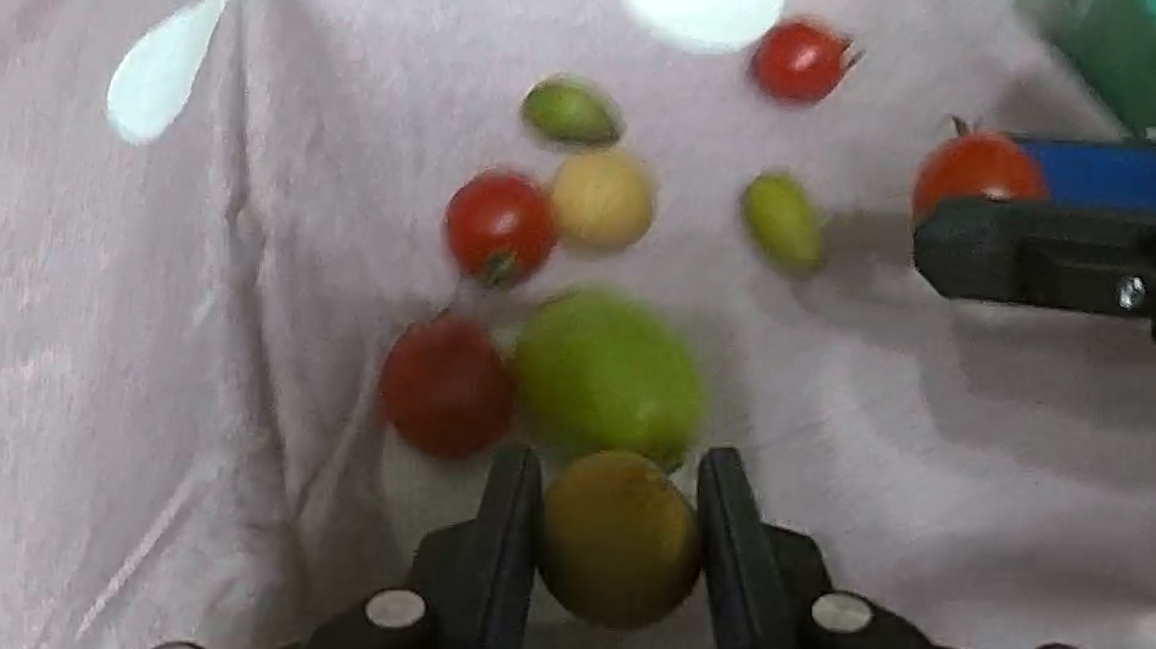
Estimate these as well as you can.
- To swap the bright red tomato at (979, 164) and the dark red tomato at (445, 379), which way should someone at the camera slide the bright red tomato at (979, 164), right or left?
= left
- If the image is turned a quarter turn counterclockwise, does the dark red tomato at (445, 379) end up lower or higher than the bright red tomato at (979, 164)?
= lower
